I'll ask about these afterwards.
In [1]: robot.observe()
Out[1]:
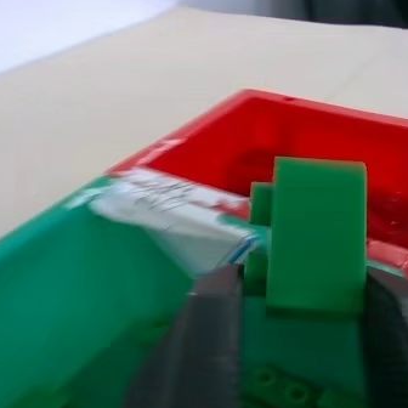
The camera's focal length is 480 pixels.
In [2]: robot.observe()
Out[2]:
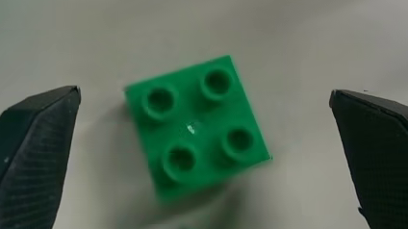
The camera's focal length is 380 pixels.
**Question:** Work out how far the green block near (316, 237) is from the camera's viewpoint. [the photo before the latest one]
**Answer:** ~9.4 cm

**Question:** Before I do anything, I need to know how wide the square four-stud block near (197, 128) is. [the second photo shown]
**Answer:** ~3.2 cm

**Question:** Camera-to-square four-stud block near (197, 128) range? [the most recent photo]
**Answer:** ~10.4 cm

